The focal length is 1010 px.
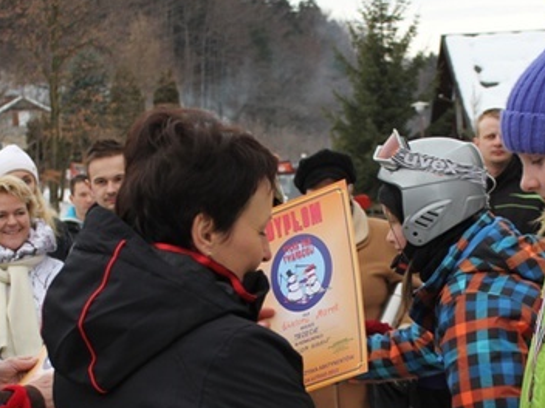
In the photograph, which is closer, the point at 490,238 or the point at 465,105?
the point at 490,238

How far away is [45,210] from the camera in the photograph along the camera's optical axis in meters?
5.12

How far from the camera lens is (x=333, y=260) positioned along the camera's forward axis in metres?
3.29

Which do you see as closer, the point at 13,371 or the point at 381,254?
the point at 13,371

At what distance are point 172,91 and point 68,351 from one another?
133 feet

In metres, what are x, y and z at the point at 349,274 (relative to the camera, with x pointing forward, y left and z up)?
(3.23, -0.25, -0.23)

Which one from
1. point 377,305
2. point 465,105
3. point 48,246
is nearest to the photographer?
point 48,246

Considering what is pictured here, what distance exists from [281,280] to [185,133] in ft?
4.63

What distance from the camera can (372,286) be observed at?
560 cm

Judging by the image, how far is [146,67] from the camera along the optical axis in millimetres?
51397

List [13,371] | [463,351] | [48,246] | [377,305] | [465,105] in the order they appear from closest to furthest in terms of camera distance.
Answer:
[463,351] → [13,371] → [48,246] → [377,305] → [465,105]

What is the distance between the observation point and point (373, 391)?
500cm

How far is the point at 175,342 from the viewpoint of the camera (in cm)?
202

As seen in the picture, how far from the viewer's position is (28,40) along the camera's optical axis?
33650 millimetres

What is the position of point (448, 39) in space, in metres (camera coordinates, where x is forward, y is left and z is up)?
(22.37, -3.85, 3.60)

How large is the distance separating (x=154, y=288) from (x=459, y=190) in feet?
5.11

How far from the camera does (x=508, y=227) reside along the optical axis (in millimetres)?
3268

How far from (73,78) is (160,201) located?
3757 cm

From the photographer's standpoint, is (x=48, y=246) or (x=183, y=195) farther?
(x=48, y=246)

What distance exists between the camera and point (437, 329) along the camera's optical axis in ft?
10.5

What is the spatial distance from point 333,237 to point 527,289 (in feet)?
2.13

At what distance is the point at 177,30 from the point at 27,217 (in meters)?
70.9

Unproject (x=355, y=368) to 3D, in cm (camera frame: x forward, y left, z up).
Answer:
(303, -25, -50)
